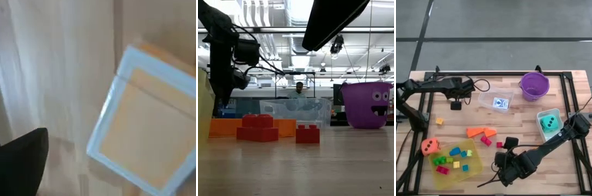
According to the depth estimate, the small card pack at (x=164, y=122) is 0.142m from the camera.
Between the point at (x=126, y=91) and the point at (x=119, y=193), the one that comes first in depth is the point at (x=126, y=91).
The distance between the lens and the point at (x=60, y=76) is 0.189m.
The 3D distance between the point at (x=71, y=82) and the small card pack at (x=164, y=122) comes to 0.077m.
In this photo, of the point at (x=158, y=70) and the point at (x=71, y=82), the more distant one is the point at (x=71, y=82).
